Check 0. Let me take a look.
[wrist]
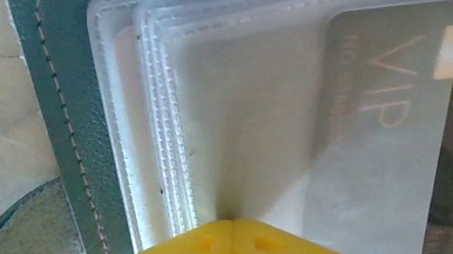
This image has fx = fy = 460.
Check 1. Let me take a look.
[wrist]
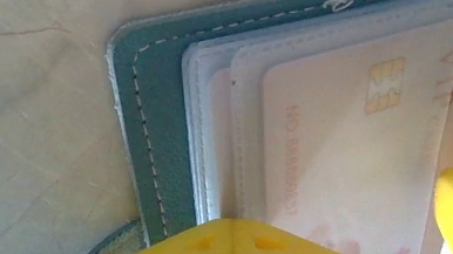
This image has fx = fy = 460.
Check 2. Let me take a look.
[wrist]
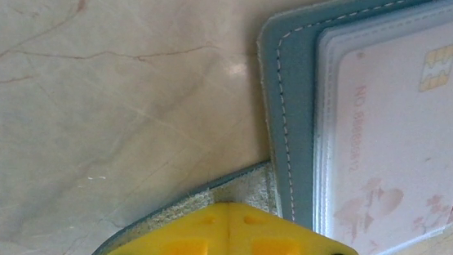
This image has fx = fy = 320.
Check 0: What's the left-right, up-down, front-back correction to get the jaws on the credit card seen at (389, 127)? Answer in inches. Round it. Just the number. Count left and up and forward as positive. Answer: (-1, 1, 0)
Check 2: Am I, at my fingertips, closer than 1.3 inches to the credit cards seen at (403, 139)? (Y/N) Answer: N
